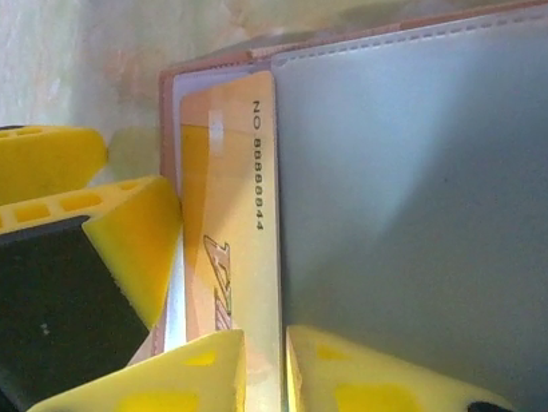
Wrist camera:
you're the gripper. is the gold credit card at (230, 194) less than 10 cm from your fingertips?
yes
